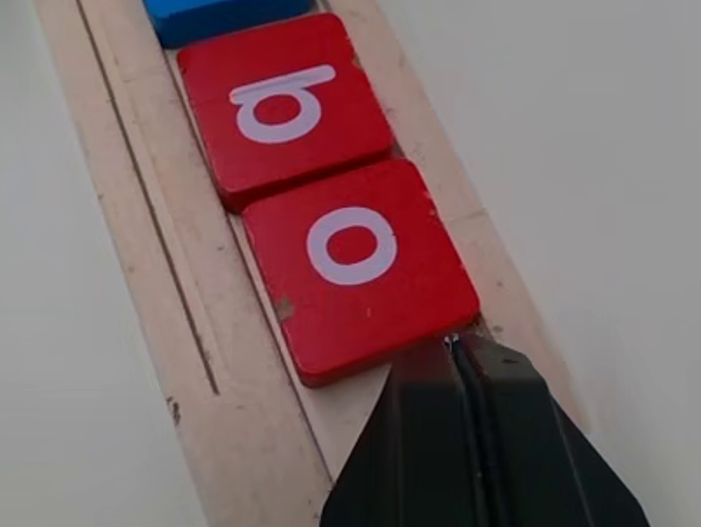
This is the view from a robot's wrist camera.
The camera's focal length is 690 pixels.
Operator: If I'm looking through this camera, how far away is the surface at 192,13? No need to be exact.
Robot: Approximately 125 millimeters.
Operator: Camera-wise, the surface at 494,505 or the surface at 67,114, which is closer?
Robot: The surface at 494,505, by the look of it.
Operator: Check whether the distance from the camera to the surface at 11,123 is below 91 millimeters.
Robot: No
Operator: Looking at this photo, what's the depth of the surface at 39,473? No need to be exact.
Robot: Roughly 106 millimeters.
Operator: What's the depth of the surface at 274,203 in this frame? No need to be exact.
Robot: Roughly 113 millimeters from the viewpoint.
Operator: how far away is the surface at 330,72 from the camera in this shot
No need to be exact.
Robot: The camera is 124 millimeters from the surface at 330,72.
